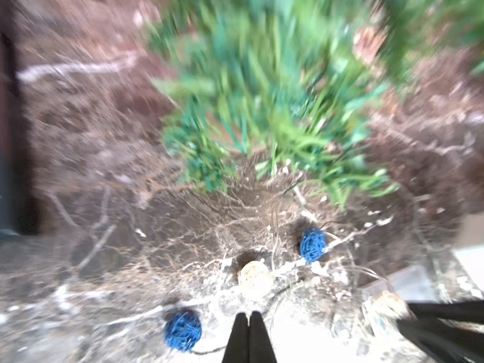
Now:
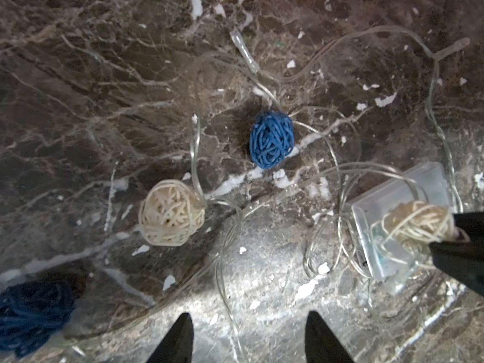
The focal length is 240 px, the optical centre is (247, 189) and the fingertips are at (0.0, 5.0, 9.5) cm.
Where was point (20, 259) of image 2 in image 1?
[174, 299]
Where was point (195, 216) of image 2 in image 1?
[268, 285]
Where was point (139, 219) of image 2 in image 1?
[237, 284]
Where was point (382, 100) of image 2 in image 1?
[382, 221]
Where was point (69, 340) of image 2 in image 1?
[190, 355]
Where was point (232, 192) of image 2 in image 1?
[286, 272]
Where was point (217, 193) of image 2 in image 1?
[278, 272]
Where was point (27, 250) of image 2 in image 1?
[179, 294]
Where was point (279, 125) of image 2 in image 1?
[317, 238]
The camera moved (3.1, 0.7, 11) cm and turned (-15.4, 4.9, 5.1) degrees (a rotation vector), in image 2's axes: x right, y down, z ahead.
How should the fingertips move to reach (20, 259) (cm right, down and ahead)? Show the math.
Match in image 1: (174, 299)
Lens distortion: small
Without the rotation = (174, 299) rotated by (15.4, -4.9, -5.1) degrees = (165, 236)
Shift in x = 165 - 20 = 145 px
Pixels from centre = 165 - 247 = -82 px
Depth = (focal length * move right - pixels from centre * move ahead) / shift = (240 * 3.1 - (-82) * 11) / 145 = (744 - (-902)) / 145 = 1646 / 145 = 11.4 cm
Right of the camera = (x - centre x) * depth / focal length = (20 - 247) * 11.4 / 240 = -10.8 cm
Down from the camera = (y - centre y) * depth / focal length = (259 - 189) * 11.4 / 240 = 3.3 cm
From the fingertips = (right, down, depth) - fingertips = (-10.8, 3.3, 11.4) - (0.0, 5.0, 9.5) = (-10.8, -1.7, 1.9) cm
Between the fingers? no
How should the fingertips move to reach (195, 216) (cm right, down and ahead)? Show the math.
Match in image 1: (268, 285)
Lens distortion: small
Without the rotation = (268, 285) rotated by (15.4, -4.9, -5.1) degrees = (252, 215)
Shift in x = 252 - 195 = 57 px
Pixels from centre = 252 - 247 = 5 px
Depth = (focal length * move right - pixels from centre * move ahead) / shift = (240 * 3.1 - 5 * 11) / 57 = (744 - 55) / 57 = 689 / 57 = 12.1 cm
Right of the camera = (x - centre x) * depth / focal length = (195 - 247) * 12.1 / 240 = -2.6 cm
Down from the camera = (y - centre y) * depth / focal length = (216 - 189) * 12.1 / 240 = 1.4 cm
From the fingertips = (right, down, depth) - fingertips = (-2.6, 1.4, 12.1) - (0.0, 5.0, 9.5) = (-2.6, -3.6, 2.6) cm
Between the fingers? no
